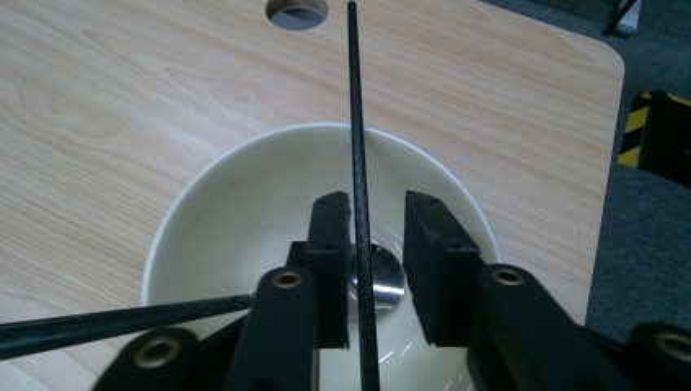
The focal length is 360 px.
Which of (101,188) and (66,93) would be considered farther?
(66,93)

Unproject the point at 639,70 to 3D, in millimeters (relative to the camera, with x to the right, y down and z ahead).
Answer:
(999, -422, 1192)

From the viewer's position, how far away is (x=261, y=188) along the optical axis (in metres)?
0.15

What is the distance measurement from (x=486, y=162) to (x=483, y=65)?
8.5 cm

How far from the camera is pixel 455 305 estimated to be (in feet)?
0.25

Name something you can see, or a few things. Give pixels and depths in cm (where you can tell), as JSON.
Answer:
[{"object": "white bowl", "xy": [245, 202], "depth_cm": 15.1}, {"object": "thin black stick", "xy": [354, 123]}]

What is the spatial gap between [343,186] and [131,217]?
0.407 ft

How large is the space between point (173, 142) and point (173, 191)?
0.04 metres

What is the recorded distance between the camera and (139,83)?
0.24 metres

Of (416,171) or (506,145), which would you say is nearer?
(416,171)

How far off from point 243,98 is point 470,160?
0.508ft

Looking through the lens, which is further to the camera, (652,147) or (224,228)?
(652,147)

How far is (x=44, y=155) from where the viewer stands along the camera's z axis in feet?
0.69

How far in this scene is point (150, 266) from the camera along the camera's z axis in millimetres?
116

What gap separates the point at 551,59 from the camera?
0.27 m

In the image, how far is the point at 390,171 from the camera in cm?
15.2

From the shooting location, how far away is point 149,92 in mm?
237

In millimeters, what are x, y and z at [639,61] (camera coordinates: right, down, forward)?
(1017, -463, 1214)
